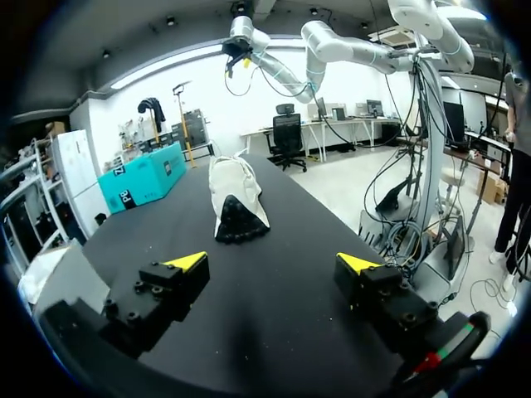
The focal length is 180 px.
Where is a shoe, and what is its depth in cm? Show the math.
Location: (242, 220)
Edges: (234, 156), (242, 240)
Size in pixels = sqrt((242 - 234)^2 + (240 - 156)^2) = 84 px
Actual size ≈ 12.8 cm
Distance from the camera = focal length * actual size / size in pixels = 180 * 12.8 / 84 = 27.4 cm
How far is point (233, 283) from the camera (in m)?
0.190
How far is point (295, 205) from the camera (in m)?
0.343
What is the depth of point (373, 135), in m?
3.324
